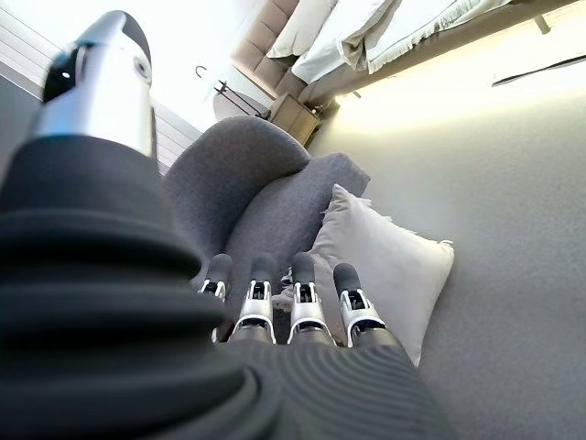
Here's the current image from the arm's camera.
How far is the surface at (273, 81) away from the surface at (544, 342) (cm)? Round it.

230 cm

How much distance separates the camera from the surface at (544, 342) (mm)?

583 mm

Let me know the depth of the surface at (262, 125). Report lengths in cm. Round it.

106 cm

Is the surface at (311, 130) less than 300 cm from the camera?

yes

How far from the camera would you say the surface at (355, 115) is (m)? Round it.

1.88 m

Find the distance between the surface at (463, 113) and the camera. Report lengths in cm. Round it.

112 cm

